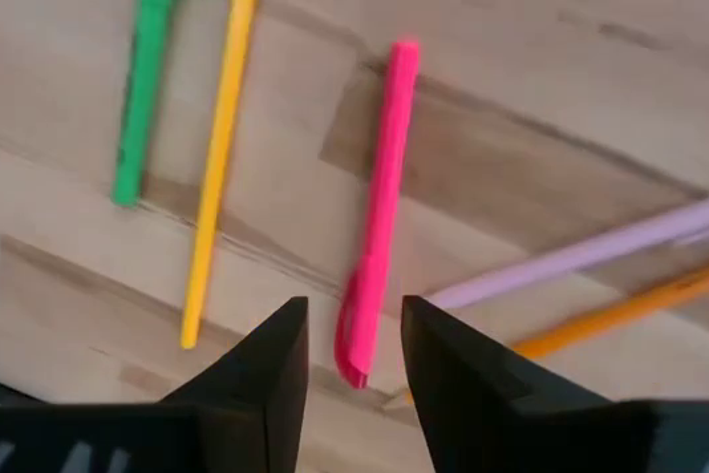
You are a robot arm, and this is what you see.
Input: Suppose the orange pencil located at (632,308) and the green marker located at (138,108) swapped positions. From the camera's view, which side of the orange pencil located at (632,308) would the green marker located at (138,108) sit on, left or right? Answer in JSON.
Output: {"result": "right"}
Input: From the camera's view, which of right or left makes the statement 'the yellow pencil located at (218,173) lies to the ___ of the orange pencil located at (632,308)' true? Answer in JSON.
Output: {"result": "left"}
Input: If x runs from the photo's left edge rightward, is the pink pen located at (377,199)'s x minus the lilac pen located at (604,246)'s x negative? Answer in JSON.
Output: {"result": "yes"}
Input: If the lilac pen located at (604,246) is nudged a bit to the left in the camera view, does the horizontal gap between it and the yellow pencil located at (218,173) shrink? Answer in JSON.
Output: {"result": "yes"}
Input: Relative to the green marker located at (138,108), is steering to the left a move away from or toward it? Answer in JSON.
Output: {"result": "toward"}
